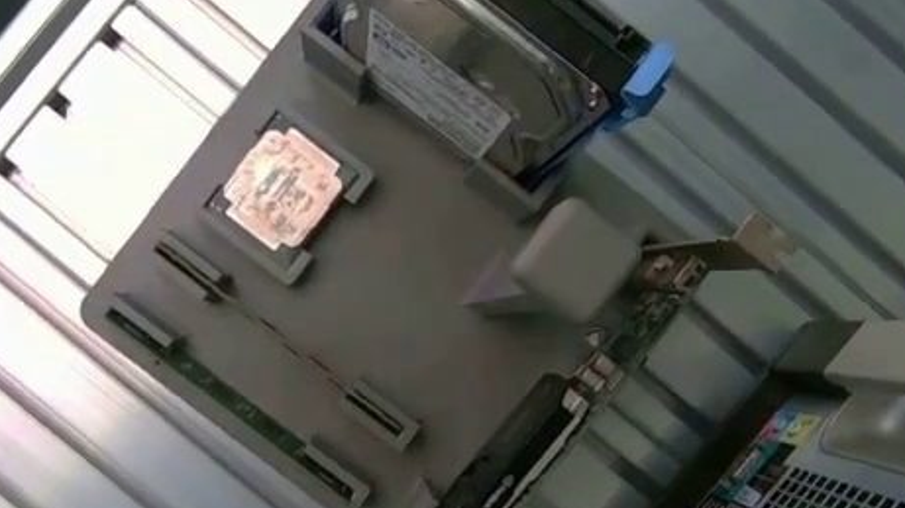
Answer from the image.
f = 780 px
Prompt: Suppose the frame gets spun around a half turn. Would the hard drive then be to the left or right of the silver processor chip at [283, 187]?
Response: left

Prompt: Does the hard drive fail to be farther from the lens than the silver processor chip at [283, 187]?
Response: yes

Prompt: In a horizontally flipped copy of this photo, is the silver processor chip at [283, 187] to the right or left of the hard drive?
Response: right

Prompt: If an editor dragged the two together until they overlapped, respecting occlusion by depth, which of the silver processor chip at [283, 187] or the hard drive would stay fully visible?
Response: the hard drive

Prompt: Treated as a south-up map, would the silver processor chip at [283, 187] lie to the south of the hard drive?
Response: no

